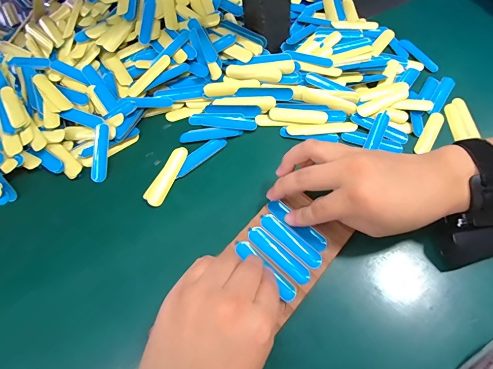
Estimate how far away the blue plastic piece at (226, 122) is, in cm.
35.7
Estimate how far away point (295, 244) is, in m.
0.275
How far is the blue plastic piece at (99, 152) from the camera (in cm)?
33.9
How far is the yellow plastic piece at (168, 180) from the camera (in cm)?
32.5
